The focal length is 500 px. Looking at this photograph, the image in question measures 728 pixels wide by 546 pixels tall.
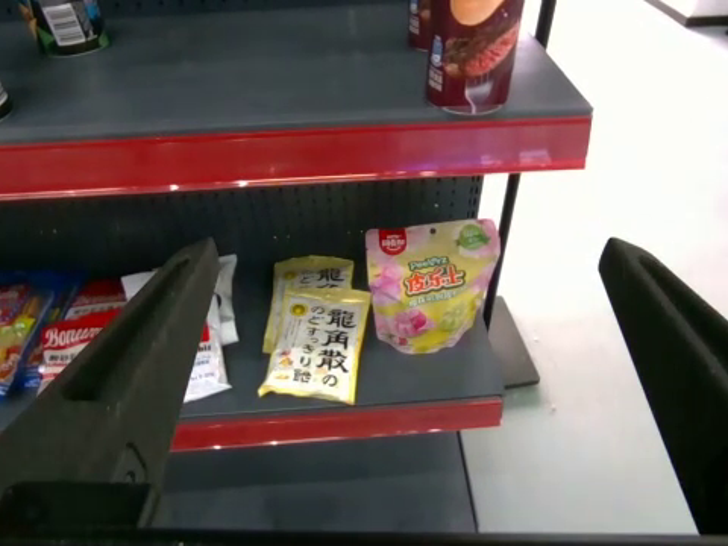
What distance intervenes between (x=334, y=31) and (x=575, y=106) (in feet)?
0.919

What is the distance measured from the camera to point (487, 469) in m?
1.277

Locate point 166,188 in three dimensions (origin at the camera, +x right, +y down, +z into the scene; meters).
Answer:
(-0.153, -0.065, 0.392)

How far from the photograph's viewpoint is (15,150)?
37.5 cm

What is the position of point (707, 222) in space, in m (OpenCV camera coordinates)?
(1.333, -0.197, 1.946)

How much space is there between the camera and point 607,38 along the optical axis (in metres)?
3.036

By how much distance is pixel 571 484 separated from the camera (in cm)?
124.6

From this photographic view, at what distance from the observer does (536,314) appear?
1.633 meters

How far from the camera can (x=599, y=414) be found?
1377 mm

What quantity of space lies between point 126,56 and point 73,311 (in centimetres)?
46.5

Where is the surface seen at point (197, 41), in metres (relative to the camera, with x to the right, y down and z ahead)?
(-0.174, -0.243, 0.530)

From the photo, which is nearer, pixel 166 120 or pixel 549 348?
pixel 166 120

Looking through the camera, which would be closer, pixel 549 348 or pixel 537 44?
pixel 537 44

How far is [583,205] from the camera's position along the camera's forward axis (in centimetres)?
202.5

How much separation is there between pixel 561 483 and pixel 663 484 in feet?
0.816

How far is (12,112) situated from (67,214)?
0.451 m

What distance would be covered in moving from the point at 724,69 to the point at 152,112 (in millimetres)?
3363

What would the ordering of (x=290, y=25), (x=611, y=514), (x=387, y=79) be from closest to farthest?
(x=387, y=79) < (x=290, y=25) < (x=611, y=514)

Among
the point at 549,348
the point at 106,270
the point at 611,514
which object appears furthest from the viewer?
the point at 549,348

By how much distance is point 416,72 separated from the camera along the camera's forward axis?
450 millimetres

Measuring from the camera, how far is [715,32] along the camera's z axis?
3072 mm

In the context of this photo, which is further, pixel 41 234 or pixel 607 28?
pixel 607 28

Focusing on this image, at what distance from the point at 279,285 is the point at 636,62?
2866 millimetres
